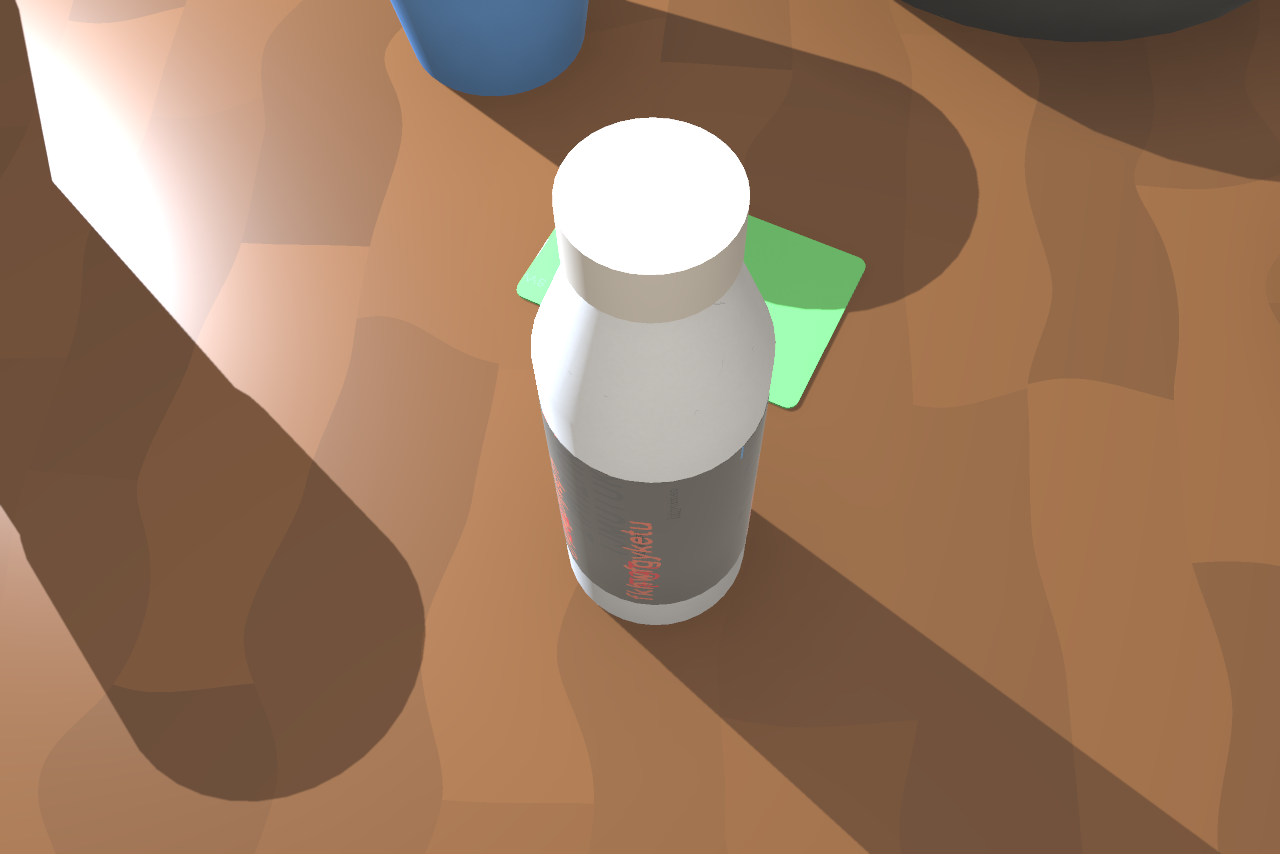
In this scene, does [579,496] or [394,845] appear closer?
[579,496]

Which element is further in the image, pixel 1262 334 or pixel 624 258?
pixel 1262 334

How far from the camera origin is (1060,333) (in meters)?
0.330

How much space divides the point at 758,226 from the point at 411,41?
4.82 inches

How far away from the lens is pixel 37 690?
11.36 inches

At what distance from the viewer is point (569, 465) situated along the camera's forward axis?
9.07 inches

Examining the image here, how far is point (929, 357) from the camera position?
32.7cm

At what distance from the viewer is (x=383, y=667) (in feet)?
0.950

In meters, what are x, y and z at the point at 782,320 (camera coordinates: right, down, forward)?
(0.039, -0.030, 0.333)

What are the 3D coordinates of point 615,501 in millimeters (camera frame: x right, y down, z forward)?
(-5, 14, 231)

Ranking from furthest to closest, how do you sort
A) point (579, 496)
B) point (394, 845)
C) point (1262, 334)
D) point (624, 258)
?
point (1262, 334)
point (394, 845)
point (579, 496)
point (624, 258)

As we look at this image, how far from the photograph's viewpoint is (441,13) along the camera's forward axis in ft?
1.112

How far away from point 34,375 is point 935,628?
249 mm

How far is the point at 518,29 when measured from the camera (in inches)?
13.64

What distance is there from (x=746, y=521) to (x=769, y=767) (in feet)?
0.190

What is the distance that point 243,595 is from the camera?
0.980ft

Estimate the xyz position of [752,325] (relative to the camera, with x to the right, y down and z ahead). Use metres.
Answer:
(0.019, -0.017, 0.205)

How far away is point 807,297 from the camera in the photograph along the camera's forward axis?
33.6cm

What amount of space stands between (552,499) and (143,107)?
18.9 cm

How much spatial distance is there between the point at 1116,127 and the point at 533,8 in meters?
0.178

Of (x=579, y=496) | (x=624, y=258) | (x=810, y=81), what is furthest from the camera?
(x=810, y=81)

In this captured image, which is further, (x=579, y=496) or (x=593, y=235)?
(x=579, y=496)

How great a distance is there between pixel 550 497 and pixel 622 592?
1.70 inches
